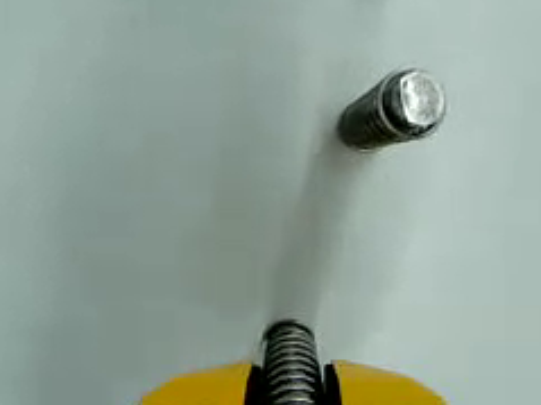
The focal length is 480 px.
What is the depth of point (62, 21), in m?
0.15
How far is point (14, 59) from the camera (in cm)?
14.8
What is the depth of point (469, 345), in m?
0.15
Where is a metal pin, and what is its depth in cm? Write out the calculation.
Location: (406, 102)
Endpoints: (383, 79), (397, 141)
Apparent span = √((397 − 383)² + (141 − 79)²) = 64 px
True span ≈ 1.3 cm
Distance from the camera = focal length × true span / apparent span = 480 × 1.3 / 64 = 9.8 cm
